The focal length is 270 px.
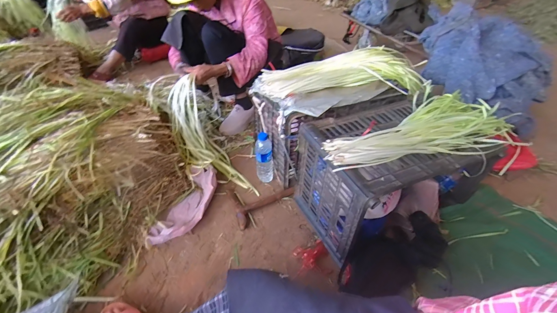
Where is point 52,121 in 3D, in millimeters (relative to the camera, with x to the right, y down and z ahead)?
(-616, -97, 711)

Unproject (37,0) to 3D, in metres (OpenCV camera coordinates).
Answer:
(-1.714, -1.111, 1.848)

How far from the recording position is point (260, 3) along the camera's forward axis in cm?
101.6

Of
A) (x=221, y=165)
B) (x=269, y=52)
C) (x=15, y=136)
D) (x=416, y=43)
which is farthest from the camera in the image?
(x=416, y=43)

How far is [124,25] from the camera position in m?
1.371

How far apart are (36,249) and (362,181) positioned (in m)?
0.780

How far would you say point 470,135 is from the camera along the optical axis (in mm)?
715

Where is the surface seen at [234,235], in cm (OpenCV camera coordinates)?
(-13.7, 24.5, 81.6)

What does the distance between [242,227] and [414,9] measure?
4.597 ft

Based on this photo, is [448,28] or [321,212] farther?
[448,28]

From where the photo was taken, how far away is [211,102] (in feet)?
4.105

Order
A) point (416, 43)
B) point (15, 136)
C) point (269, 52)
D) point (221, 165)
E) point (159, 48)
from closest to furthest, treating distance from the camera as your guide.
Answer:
point (15, 136), point (221, 165), point (269, 52), point (416, 43), point (159, 48)

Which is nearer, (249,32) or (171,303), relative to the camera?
(171,303)

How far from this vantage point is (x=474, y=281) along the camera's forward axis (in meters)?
0.702

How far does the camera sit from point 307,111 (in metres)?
0.743

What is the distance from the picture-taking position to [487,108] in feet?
2.499

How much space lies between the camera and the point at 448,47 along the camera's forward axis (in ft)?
3.604

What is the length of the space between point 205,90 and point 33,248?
2.926ft

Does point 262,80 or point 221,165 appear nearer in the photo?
point 262,80

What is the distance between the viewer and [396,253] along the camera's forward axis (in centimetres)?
74.1

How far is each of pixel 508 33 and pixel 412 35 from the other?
15.89 inches

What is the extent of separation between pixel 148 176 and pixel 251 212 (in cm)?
34.0

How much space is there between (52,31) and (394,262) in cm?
207.1
